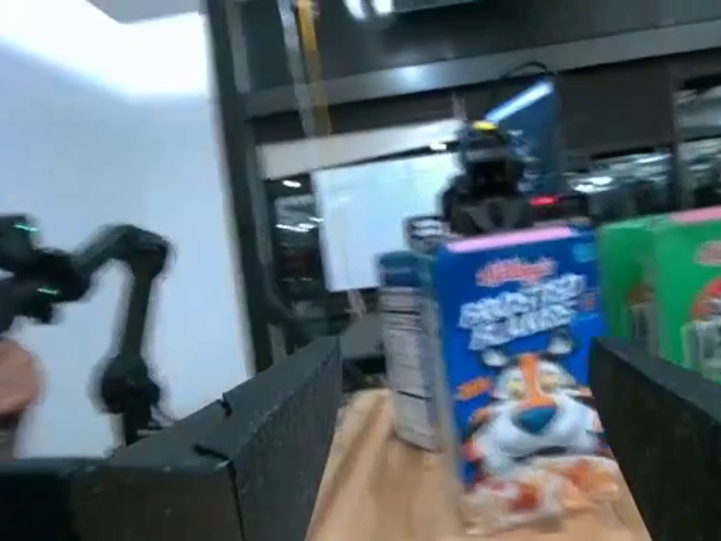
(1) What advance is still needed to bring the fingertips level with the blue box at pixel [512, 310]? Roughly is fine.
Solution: 0.09 m.
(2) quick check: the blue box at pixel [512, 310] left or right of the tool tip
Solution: Right.
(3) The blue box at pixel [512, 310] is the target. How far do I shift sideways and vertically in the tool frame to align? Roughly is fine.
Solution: 0.03 m right / 0.03 m down.
